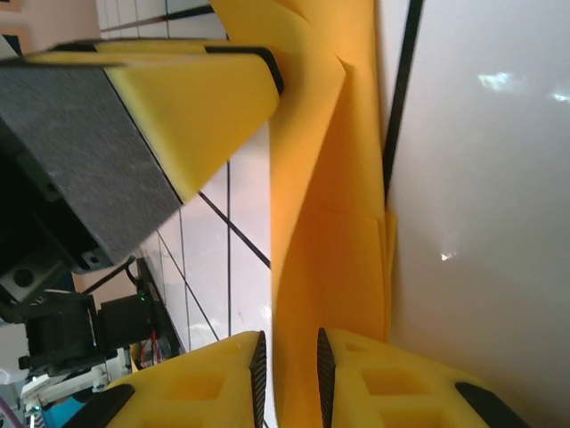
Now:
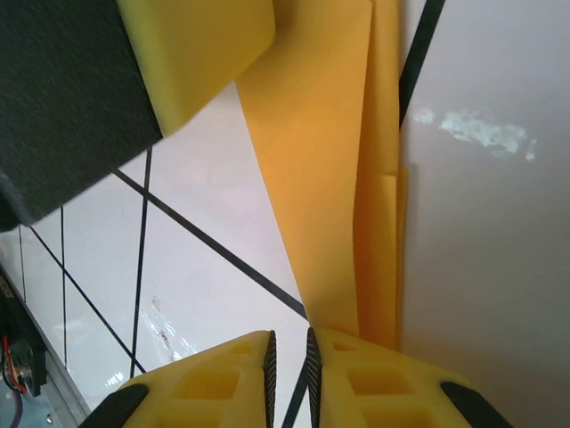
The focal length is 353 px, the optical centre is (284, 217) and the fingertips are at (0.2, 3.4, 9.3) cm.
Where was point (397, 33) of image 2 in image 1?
[375, 96]
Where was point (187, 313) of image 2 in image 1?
[260, 325]
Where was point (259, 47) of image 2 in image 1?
[266, 112]
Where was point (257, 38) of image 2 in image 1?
[261, 107]
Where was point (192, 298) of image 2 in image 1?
[262, 312]
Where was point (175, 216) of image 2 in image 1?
[247, 242]
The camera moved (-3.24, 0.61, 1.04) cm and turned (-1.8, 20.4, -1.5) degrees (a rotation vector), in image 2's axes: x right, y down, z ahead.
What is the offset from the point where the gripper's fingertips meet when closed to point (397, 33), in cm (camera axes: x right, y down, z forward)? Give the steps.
In image 1: (375, 96)
Lens distortion: small
Without the rotation = (375, 96) rotated by (1.8, -20.4, 1.5) degrees = (251, 88)
Disparity in x = 251 − 397 = -146 px
Pixels from centre = 251 − 284 = -33 px
Depth = (focal length × move right − pixels from centre × move ahead) ÷ disparity = (353 × (-3.24) − (-33) × 1.04) ÷ (-146) = (-1143.72 − (-34.32)) ÷ (-146) = -1109.4 ÷ (-146) = 7.6 cm
Right of the camera = (x − centre x) × depth ÷ focal length = (397 − 284) × 7.6 ÷ 353 = 2.4 cm
Down from the camera = (y − centre y) × depth ÷ focal length = (33 − 217) × 7.6 ÷ 353 = -4.0 cm
Offset = (right, down, depth) − fingertips = (2.4, -4.0, 7.6) − (0.2, 3.4, 9.3) = (2.2, -7.4, -1.7) cm
Is that point where the fingertips would close? no
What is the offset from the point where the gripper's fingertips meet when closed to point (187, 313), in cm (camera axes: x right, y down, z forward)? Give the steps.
In image 1: (260, 325)
Lens distortion: small
Without the rotation = (260, 325) rotated by (1.8, -20.4, 1.5) degrees = (123, 320)
Disparity in x = 123 − 187 = -64 px
Pixels from centre = 123 − 284 = -161 px
Depth = (focal length × move right − pixels from centre × move ahead) ÷ disparity = (353 × (-3.24) − (-161) × 1.04) ÷ (-64) = (-1143.72 − (-167.44)) ÷ (-64) = -976.28 ÷ (-64) = 15.3 cm
Right of the camera = (x − centre x) × depth ÷ focal length = (187 − 284) × 15.3 ÷ 353 = -4.2 cm
Down from the camera = (y − centre y) × depth ÷ focal length = (313 − 217) × 15.3 ÷ 353 = 4.2 cm
Offset = (right, down, depth) − fingertips = (-4.2, 4.2, 15.3) − (0.2, 3.4, 9.3) = (-4.4, 0.8, 6.0) cm
Is that point where the fingertips would close? no
